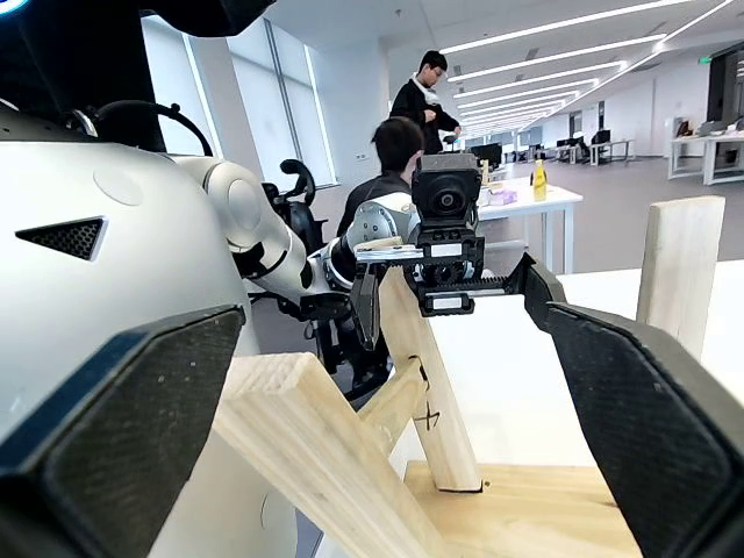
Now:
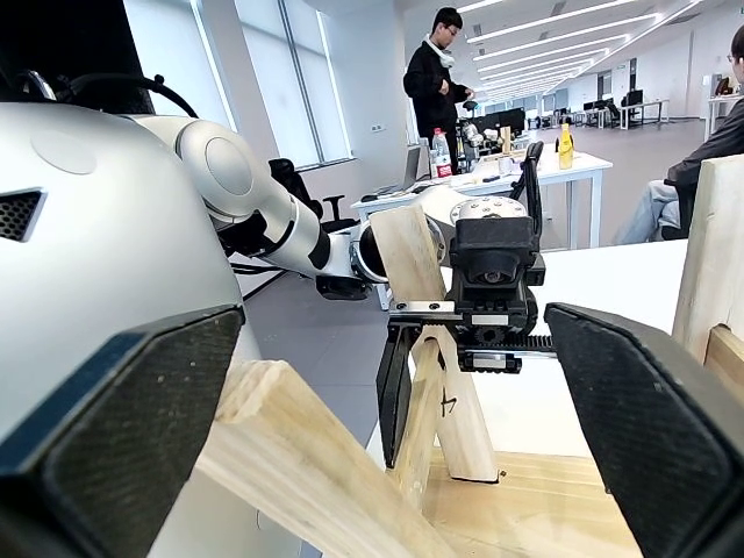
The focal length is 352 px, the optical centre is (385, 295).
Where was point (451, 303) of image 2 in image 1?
moved
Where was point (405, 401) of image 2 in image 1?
moved
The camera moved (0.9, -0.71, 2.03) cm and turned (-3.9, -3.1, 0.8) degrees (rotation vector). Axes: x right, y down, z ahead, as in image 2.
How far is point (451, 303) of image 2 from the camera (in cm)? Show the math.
Same point in image 1: it moved, so can't triangulate
Depth ~ 21.6 cm
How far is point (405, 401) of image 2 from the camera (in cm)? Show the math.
Same point in image 1: it moved, so can't triangulate
Depth ~ 22.1 cm
